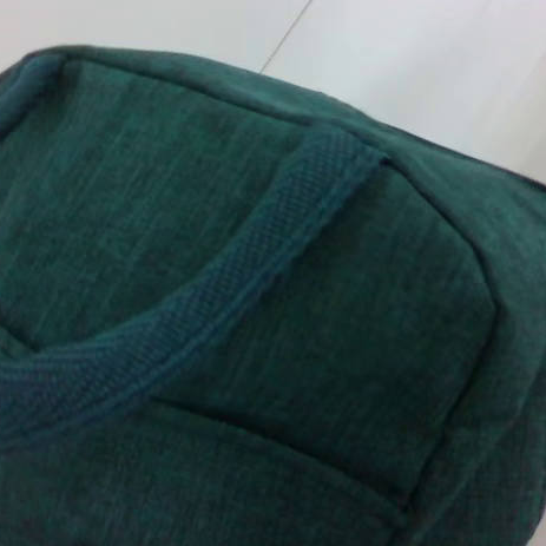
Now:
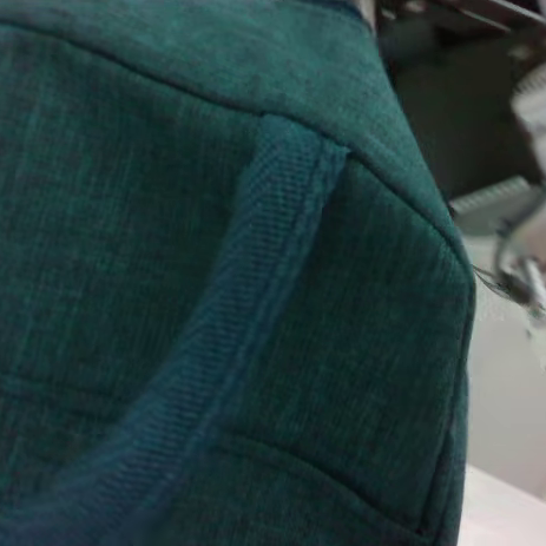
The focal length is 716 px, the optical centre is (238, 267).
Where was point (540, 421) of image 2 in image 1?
out of view
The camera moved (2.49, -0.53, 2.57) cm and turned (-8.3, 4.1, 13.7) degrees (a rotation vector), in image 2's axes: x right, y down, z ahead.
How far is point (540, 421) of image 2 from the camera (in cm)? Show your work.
Match in image 1: out of view, so can't triangulate
Estimated depth ~ 151.6 cm
